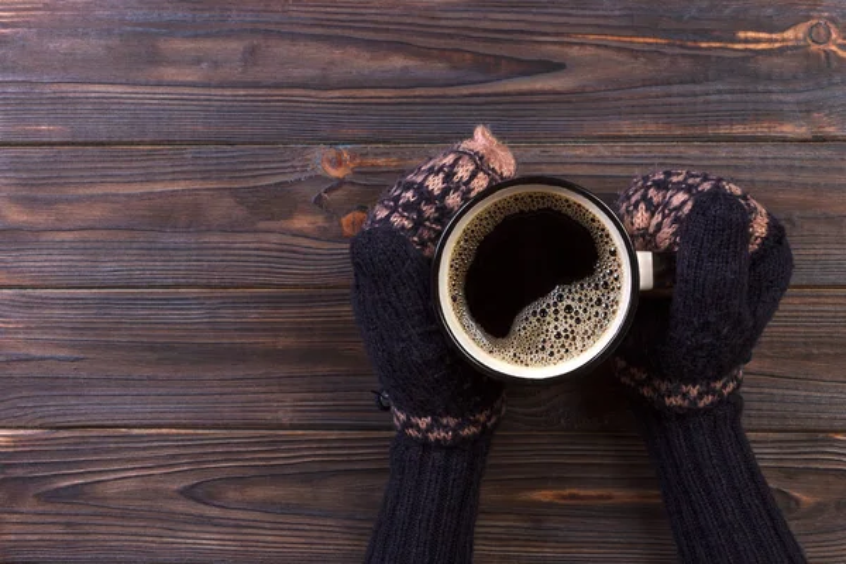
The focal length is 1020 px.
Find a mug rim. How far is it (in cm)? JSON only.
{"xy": [614, 223], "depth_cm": 42.6}
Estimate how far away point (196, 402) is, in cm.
53.9
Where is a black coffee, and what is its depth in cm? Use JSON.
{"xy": [535, 279], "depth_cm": 46.3}
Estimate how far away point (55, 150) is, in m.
0.539
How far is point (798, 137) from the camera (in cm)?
52.9
